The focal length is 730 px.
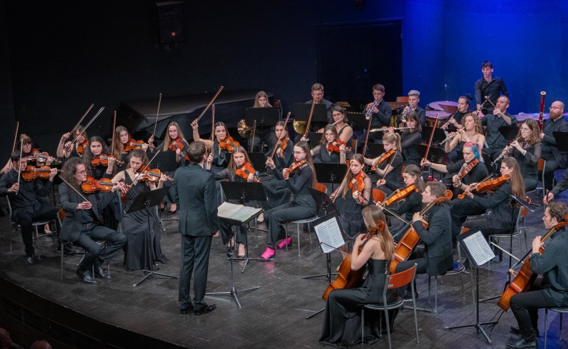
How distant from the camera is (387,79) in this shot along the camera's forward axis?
572 inches

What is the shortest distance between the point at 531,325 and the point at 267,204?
12.6 ft

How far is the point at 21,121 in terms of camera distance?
1101cm

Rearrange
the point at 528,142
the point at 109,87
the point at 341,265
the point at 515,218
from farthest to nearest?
the point at 109,87, the point at 528,142, the point at 515,218, the point at 341,265

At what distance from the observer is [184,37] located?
12201 millimetres

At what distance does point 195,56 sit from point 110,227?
5.01m

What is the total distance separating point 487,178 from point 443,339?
2420 mm

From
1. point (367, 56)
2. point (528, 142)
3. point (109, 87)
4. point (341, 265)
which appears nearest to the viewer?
point (341, 265)

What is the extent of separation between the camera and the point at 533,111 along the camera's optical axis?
12745mm

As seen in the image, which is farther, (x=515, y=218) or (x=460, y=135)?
(x=460, y=135)

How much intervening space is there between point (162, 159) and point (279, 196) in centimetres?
150

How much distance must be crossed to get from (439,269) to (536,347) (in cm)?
114

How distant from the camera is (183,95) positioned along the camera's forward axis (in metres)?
12.4

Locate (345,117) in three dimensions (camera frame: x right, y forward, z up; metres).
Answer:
(0.87, 10.32, 0.80)

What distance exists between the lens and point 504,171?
752 cm

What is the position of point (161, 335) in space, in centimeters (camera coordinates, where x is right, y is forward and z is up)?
(-107, 644, -141)

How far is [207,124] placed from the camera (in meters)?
11.4

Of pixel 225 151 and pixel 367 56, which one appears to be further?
pixel 367 56

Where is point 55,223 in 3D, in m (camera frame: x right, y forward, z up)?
(-2.74, 8.88, -0.59)

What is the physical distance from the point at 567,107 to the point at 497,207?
5.46m

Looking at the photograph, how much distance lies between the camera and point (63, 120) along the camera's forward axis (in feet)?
37.3

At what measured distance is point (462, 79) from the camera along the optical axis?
13.8 meters
